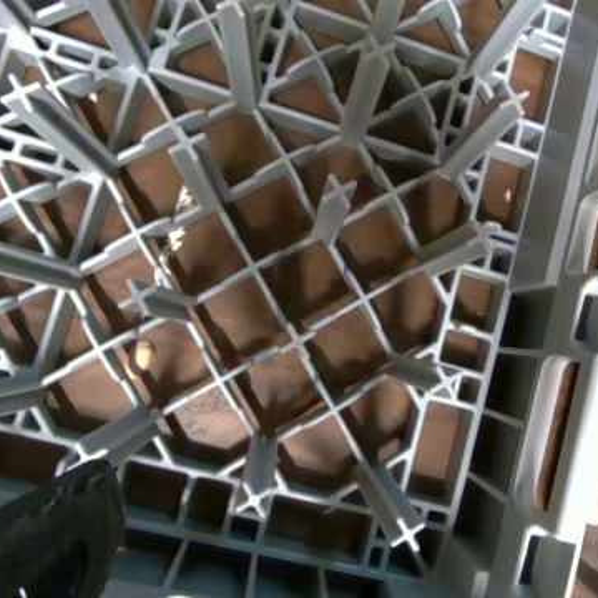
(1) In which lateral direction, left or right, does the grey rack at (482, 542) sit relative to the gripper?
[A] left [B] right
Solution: B
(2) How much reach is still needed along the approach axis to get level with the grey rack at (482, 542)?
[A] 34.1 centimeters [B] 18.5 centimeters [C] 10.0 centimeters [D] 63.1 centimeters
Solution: C
